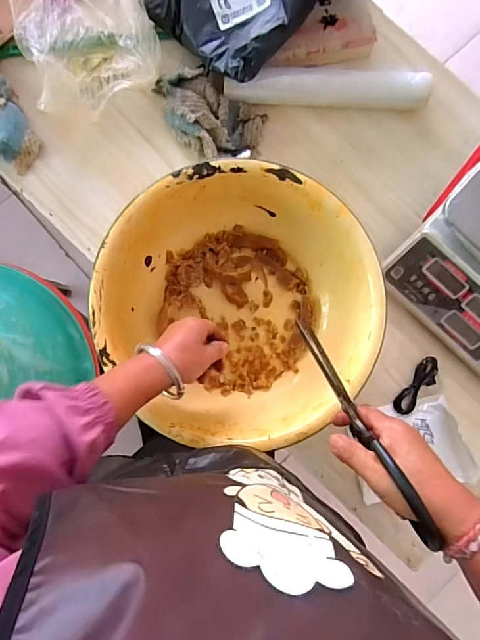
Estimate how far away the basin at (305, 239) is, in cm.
55.9
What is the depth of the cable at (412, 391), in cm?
61.4
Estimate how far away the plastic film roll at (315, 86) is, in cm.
61.9
